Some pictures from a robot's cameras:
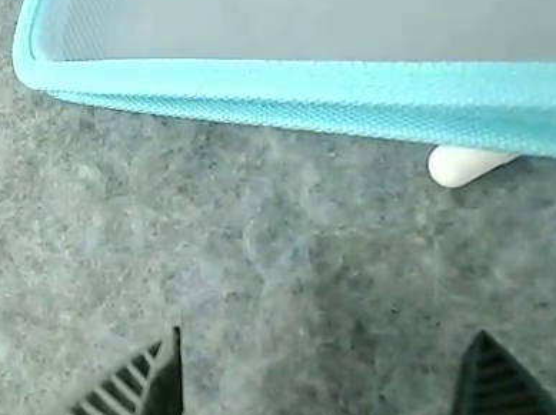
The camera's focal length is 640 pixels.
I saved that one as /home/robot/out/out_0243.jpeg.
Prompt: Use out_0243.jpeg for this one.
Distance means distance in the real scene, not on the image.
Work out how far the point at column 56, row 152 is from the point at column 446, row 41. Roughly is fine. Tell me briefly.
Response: About 11cm.

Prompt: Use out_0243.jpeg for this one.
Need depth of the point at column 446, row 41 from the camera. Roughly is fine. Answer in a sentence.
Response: The depth is 16cm.

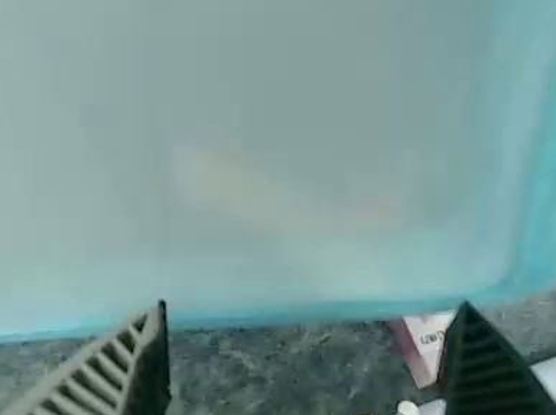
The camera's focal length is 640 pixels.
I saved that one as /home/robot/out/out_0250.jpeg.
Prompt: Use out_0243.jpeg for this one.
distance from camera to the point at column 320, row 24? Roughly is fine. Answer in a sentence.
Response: Its depth is about 17cm.

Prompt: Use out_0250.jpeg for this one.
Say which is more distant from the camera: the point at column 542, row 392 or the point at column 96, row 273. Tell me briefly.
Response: Looks like the point at column 96, row 273.

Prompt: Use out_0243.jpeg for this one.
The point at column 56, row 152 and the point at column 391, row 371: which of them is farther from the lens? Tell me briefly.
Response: The point at column 56, row 152.

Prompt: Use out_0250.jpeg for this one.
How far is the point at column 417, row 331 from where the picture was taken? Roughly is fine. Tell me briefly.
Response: Approximately 18cm.

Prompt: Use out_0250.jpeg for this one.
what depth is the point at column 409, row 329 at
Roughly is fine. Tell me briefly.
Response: About 18cm.

